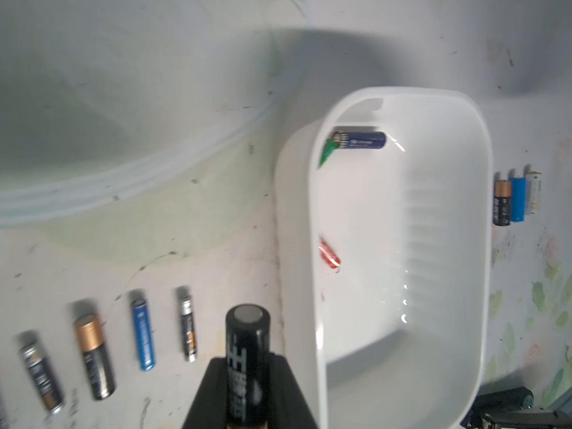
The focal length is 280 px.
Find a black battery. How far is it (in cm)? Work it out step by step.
Position in the image: (248, 316)
Edges: (226, 365), (268, 365)
Size in the image = 268 - 226 = 42 px
Physical size ≈ 1.2 cm
Distance = focal length × physical size / size in the image = 280 × 1.2 / 42 = 8.0 cm
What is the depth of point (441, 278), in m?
0.246
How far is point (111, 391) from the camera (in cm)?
17.3
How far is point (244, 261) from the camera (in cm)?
20.8
